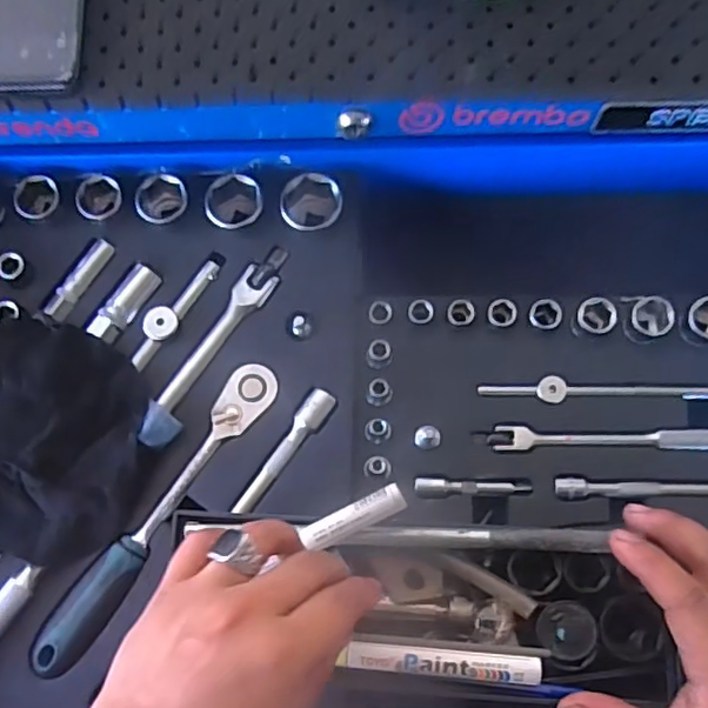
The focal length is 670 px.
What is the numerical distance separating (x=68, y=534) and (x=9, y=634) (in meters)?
0.074

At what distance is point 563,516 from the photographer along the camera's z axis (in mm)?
415

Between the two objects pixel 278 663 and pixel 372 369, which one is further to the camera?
pixel 372 369

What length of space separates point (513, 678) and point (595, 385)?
0.664ft

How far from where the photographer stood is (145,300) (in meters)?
0.465

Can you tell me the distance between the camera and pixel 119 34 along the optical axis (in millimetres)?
431

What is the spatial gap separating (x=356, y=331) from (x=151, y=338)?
13.7 cm

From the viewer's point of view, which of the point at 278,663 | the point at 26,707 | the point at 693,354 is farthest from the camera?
the point at 693,354

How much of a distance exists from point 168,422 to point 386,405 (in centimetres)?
14.2

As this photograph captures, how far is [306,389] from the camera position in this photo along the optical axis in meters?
0.444

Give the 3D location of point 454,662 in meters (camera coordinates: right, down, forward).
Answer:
(0.053, 0.162, 0.327)

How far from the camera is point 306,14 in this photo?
0.435 meters

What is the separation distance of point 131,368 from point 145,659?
0.742 ft

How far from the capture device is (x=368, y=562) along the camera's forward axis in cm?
36.4

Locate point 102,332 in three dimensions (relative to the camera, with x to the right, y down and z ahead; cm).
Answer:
(-17.1, -1.2, 45.5)

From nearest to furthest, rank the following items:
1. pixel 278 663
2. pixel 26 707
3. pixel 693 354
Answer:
pixel 278 663 → pixel 26 707 → pixel 693 354

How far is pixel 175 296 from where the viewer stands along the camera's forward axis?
1.525 feet

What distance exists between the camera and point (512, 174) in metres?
0.534

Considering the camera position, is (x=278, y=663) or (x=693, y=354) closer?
(x=278, y=663)

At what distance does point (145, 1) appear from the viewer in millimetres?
439

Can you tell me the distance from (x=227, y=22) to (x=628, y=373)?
1.052 ft

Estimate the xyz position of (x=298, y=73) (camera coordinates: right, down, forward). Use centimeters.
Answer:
(-3.4, -15.1, 42.3)

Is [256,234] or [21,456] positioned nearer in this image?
[21,456]
